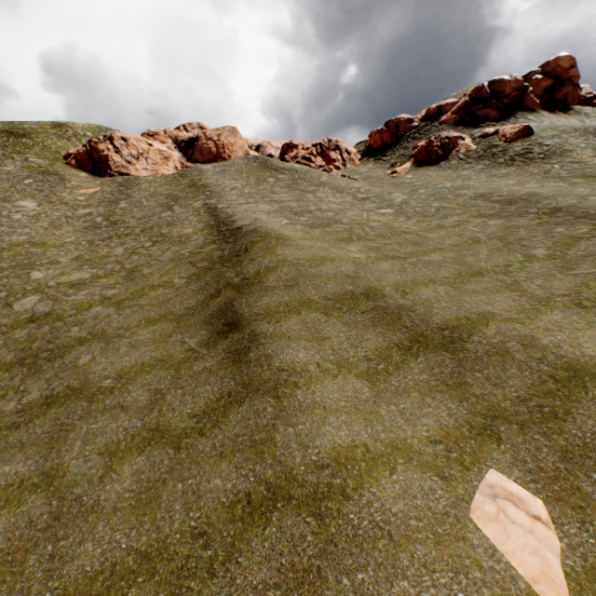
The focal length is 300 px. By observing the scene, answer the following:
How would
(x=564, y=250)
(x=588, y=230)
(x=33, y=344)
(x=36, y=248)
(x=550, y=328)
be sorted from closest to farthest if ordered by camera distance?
(x=550, y=328), (x=33, y=344), (x=564, y=250), (x=588, y=230), (x=36, y=248)

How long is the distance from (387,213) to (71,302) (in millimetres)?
22386

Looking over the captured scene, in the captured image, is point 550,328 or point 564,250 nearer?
point 550,328

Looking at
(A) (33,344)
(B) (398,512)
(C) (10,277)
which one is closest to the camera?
(B) (398,512)

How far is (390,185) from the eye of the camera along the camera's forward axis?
32438 mm

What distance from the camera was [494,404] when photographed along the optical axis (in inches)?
331

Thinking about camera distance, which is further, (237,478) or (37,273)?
(37,273)

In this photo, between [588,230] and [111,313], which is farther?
[588,230]

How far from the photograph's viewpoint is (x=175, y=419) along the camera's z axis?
358 inches

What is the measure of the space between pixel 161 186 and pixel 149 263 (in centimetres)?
1884

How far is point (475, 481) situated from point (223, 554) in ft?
18.8

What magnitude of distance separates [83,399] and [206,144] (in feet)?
140

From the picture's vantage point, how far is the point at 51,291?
17.2 m

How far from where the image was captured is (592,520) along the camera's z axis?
240 inches

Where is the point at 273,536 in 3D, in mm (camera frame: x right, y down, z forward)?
(-503, 4869, 6074)

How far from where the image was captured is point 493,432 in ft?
25.8

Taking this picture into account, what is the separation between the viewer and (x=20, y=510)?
25.1 feet

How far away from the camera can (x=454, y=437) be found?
7.84 meters

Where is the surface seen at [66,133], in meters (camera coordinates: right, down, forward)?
(-40.04, -28.44, 51.56)

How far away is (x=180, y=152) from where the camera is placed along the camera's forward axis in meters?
44.7

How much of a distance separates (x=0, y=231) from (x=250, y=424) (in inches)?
1101

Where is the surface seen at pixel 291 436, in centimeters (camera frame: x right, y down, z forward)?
(-16, 360, 775)

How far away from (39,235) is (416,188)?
3331 centimetres
